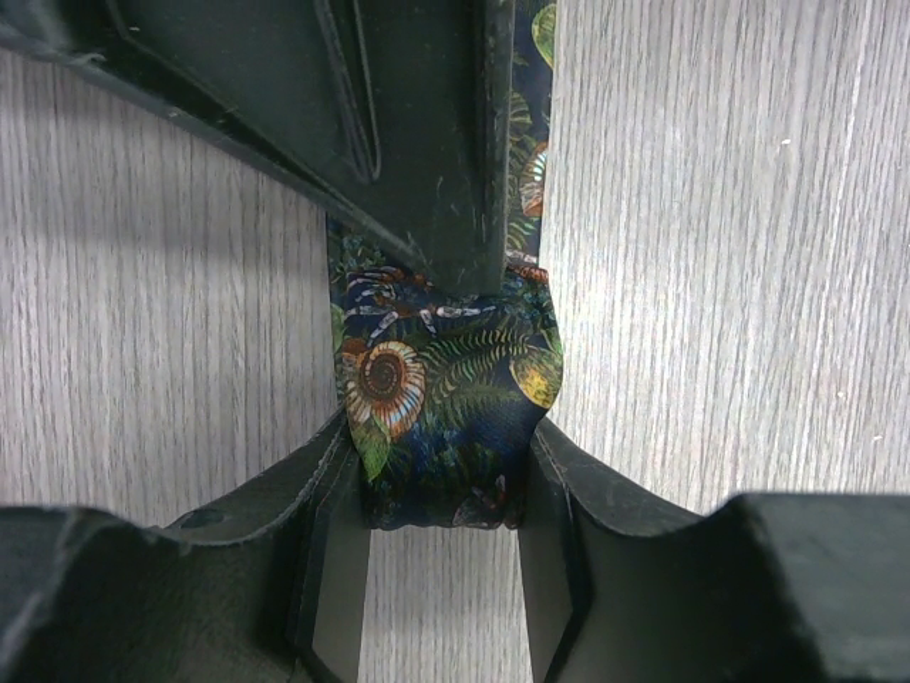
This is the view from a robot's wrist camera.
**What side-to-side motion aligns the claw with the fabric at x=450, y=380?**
right: 0.2 centimetres

